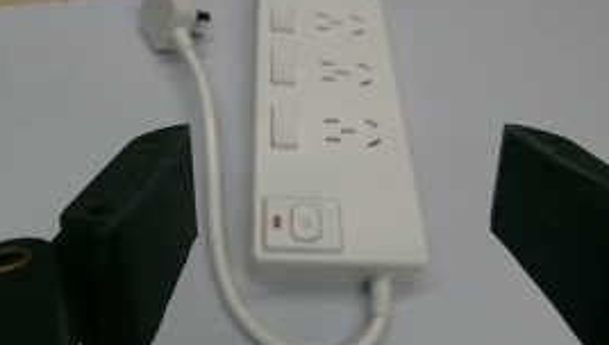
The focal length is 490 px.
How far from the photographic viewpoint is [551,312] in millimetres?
258

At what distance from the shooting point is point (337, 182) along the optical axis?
25.2cm

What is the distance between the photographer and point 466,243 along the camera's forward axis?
0.884 feet

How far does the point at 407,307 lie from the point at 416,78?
0.496 ft

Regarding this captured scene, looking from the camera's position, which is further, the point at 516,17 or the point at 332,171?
the point at 516,17

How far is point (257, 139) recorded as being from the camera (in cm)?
26.0

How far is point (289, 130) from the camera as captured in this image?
0.264 metres

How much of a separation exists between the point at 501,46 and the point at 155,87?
243 mm

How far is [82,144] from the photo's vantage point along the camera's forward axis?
0.270 m

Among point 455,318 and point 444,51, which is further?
point 444,51

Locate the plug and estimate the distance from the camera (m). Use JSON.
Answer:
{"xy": [169, 12], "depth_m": 0.290}

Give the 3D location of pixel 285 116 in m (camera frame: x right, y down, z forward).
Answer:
(-0.010, -0.031, 0.269)

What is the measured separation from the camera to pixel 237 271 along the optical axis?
0.244m

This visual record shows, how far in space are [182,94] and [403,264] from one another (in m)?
0.164

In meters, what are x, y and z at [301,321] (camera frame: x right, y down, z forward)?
(-0.001, 0.071, 0.237)

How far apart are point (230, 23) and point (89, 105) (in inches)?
4.34

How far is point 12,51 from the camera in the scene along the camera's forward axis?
295mm

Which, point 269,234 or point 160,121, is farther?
point 160,121
